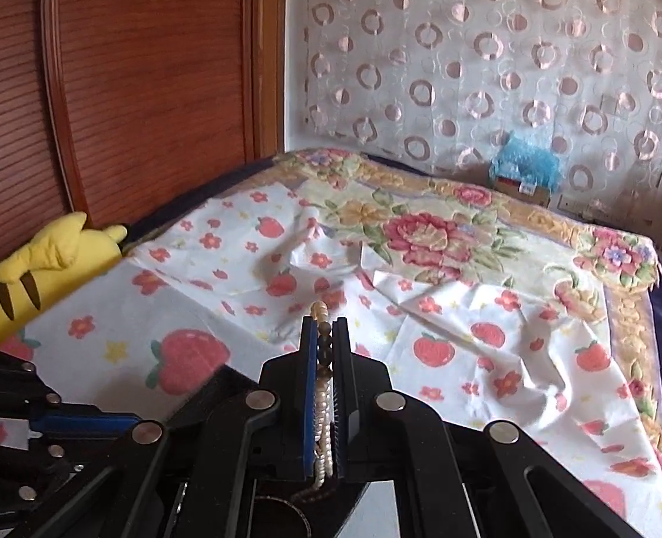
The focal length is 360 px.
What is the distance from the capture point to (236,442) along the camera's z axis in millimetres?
68

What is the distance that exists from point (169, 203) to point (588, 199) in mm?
1931

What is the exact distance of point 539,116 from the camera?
4.987 ft

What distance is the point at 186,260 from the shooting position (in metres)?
0.732

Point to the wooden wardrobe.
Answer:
(32, 49)

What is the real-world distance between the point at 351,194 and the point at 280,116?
1.288 metres

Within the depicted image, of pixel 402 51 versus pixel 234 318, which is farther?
pixel 402 51

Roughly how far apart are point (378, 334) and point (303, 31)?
1938mm

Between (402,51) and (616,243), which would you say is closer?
(616,243)

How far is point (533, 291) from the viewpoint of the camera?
32.57 inches

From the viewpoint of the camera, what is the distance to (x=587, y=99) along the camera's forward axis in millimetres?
1318

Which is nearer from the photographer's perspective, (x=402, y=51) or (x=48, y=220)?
(x=48, y=220)

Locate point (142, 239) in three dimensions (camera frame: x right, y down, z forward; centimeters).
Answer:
(-48.0, -6.8, 83.5)

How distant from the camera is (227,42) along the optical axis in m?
0.985

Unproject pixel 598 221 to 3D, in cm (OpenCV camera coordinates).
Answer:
(142.6, -22.0, 153.5)

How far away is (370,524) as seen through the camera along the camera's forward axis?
0.672ft

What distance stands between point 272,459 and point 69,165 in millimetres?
925

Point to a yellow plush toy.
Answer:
(44, 267)

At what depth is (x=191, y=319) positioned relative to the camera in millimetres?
357
